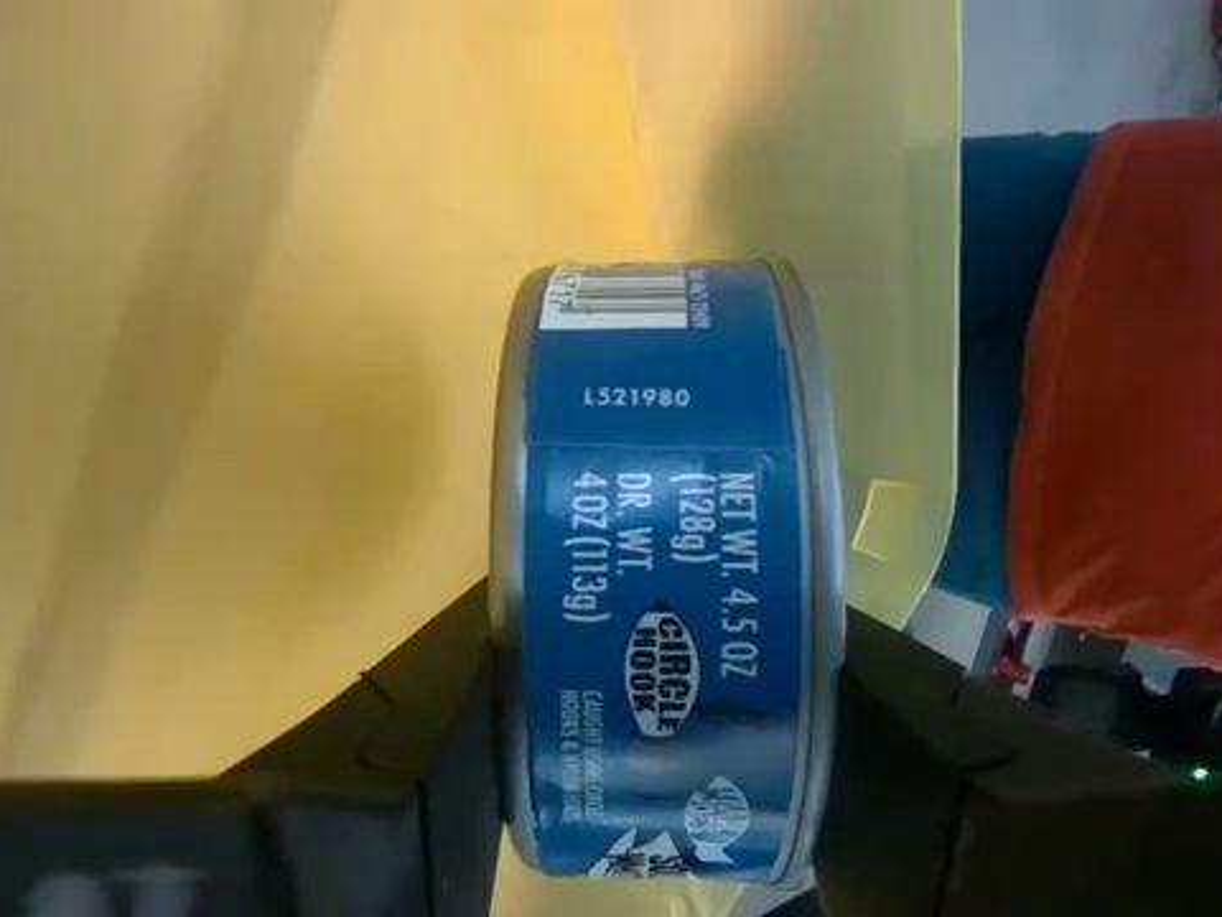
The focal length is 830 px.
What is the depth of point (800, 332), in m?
0.087
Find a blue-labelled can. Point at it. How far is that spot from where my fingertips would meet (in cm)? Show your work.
Where the fingertips would meet: at (644, 612), depth ≈ 11.0 cm
Blue-labelled can: at (670, 551), depth ≈ 7.8 cm
Ahead = object depth - fingertip depth = 7.8 - 11.0 = -3.2 cm
Right of the fingertips ≈ 0.0 cm
Down from the fingertips ≈ -1.1 cm
Distance = √(ahead² + right² + down²) = √((-3.2)² + 0.0² + (-1.1)²) = 3.4 cm
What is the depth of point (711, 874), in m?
0.087
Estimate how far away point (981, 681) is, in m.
0.074
